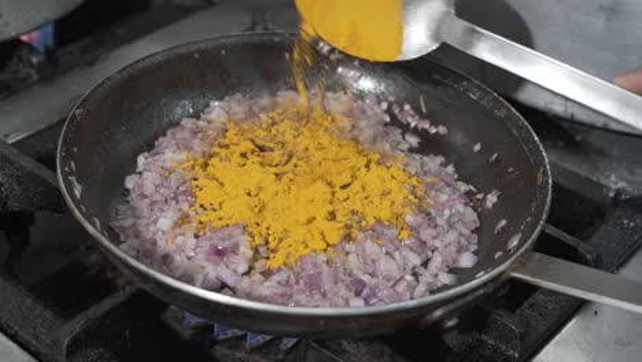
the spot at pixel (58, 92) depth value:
738mm
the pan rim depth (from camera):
507mm
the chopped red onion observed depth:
598mm
